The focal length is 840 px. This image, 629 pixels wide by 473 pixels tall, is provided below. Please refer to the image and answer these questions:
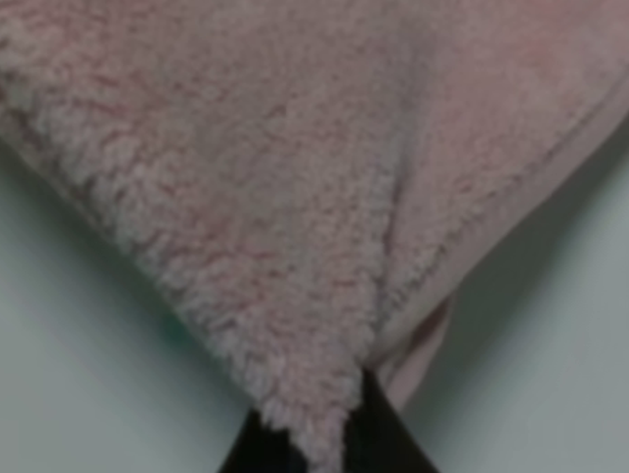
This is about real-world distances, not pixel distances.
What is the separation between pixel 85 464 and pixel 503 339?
0.121 metres

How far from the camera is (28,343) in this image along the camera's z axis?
22.8 centimetres

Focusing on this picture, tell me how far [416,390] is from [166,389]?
69mm

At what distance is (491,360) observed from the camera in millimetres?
240

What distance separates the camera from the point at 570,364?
9.54 inches

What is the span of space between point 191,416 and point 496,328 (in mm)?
89

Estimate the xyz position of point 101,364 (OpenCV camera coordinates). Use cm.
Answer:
(-5.8, 3.5, 23.0)

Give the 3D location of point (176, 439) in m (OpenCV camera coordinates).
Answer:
(-0.038, 0.056, 0.233)

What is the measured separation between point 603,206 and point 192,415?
12.9cm

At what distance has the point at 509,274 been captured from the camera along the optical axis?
24.0cm

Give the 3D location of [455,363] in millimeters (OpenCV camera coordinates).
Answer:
(40, 36, 239)

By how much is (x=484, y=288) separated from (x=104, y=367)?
0.108 metres

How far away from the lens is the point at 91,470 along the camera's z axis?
0.759ft

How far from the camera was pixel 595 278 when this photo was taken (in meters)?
0.242

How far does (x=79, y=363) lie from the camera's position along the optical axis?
22.9cm

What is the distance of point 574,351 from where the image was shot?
0.242 m

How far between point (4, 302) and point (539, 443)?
15.3 centimetres

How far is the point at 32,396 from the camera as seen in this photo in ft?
0.751
